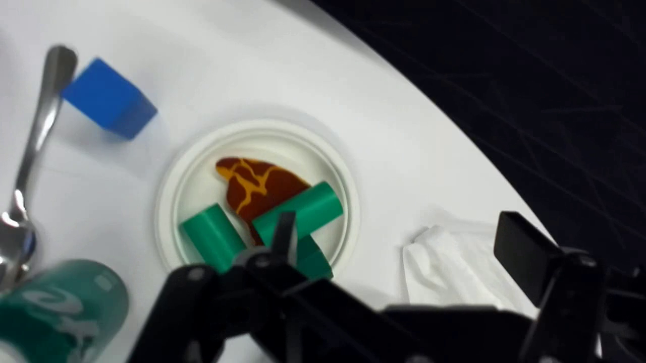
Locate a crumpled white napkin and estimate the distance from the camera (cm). column 443, row 267, 33 centimetres
